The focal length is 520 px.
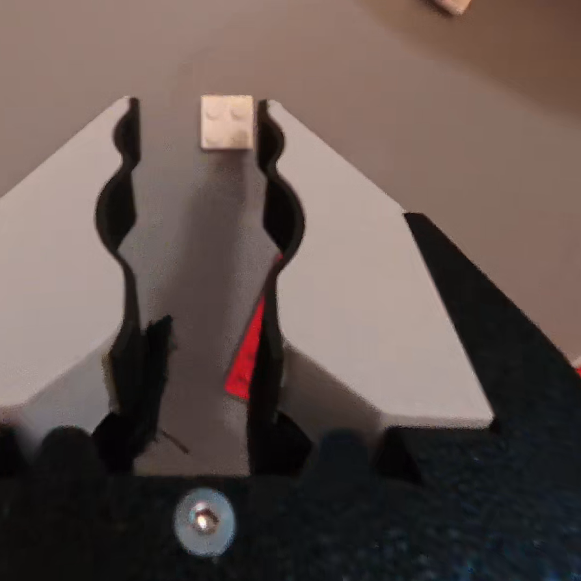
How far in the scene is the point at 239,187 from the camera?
0.167m

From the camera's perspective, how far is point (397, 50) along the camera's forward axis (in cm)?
16.4

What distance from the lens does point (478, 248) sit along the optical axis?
7.54 inches

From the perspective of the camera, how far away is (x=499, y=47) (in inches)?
6.74

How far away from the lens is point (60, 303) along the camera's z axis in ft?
0.244

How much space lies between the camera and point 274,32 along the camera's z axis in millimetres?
153

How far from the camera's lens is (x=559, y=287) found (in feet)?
0.664

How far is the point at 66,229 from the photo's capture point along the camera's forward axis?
0.277 feet

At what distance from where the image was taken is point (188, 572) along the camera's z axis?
0.175 feet
